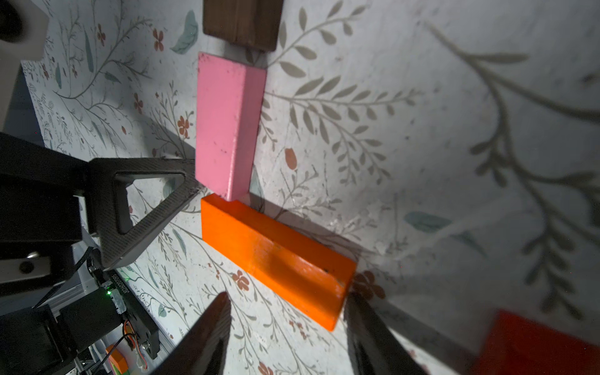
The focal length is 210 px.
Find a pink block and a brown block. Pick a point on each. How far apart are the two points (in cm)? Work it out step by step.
Pink block: pixel (230, 82), depth ≈ 8.7 cm
Brown block: pixel (240, 21), depth ≈ 7.7 cm
Offset in the image plane ≈ 1.8 cm
Depth offset = 8.7 - 7.7 = 1.0 cm
Distance = sqrt(offset in the image plane^2 + depth offset^2) = sqrt(1.8^2 + 1.0^2) = 2.1 cm
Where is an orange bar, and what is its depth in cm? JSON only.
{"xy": [298, 267], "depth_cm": 9.3}
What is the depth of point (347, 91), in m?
0.077
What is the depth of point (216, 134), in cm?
9.9
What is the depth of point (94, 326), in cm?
28.6
